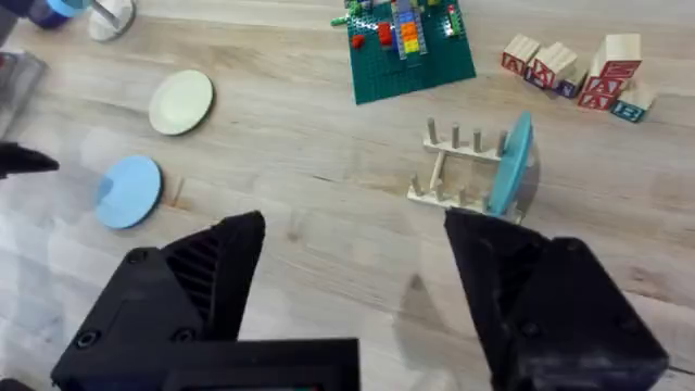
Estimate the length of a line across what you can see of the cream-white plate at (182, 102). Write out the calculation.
True size ≈ 11.6 cm
Edge pixels: (165, 135), (197, 71)
Apparent size = sqrt((197 - 165)^2 + (135 - 71)^2) = 72 px
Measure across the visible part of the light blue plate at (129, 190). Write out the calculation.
True size ≈ 11.5 cm
Edge pixels: (120, 228), (139, 156)
Apparent size = sqrt((139 - 120)^2 + (228 - 156)^2) = 74 px
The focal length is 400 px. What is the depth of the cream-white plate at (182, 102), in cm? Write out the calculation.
Distance from the camera = focal length * true size / apparent size = 400 * 11.6 / 72 = 64.4 cm
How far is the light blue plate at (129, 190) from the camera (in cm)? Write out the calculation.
Distance from the camera = focal length * true size / apparent size = 400 * 11.5 / 74 = 62.2 cm
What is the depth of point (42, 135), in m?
0.70
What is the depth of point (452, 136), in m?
0.49
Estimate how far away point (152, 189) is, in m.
0.58
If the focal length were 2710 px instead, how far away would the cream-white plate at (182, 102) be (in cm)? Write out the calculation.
Distance from the camera = focal length * true size / apparent size = 2710 * 11.6 / 72 = 436.6 cm
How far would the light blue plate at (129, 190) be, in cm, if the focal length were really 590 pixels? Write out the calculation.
Distance from the camera = focal length * true size / apparent size = 590 * 11.5 / 74 = 91.7 cm
